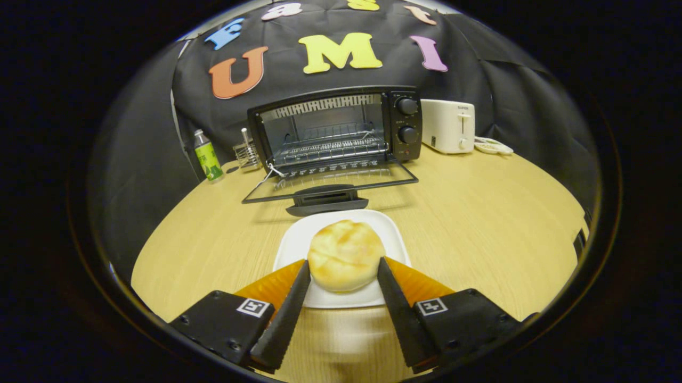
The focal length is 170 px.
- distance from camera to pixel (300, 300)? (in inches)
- 4.0 in
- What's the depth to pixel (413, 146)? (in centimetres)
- 30.7 cm
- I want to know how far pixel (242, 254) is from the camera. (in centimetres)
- 18.4 cm
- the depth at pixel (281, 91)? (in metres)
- 0.543 m
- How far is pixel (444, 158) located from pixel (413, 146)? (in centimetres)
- 11.6 cm
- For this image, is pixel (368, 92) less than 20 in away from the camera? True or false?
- true
